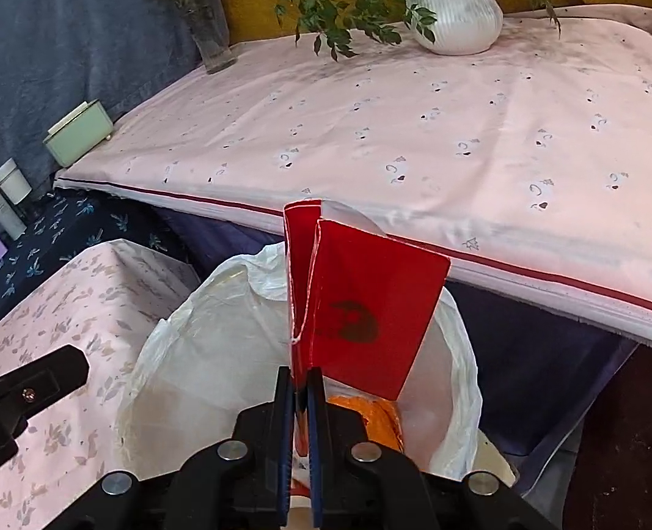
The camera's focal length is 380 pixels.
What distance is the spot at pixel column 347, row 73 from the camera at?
About 557 millimeters from the camera.

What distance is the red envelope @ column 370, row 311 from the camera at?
About 127 millimeters from the camera.

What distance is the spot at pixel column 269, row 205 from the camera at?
About 351 millimeters from the camera.

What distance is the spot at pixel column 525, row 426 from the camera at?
About 588 millimeters from the camera.

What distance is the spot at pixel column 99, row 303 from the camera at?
About 383 millimeters from the camera.

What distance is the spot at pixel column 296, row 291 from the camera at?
About 122 millimeters from the camera.

